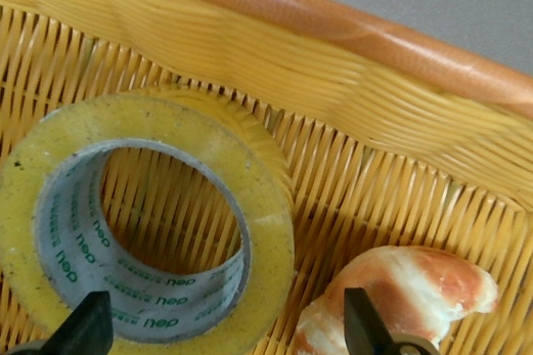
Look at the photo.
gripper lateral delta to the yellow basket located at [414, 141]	Right: 6.9 centimeters
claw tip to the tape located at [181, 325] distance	2.2 centimeters
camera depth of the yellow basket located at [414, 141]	14.4 centimeters
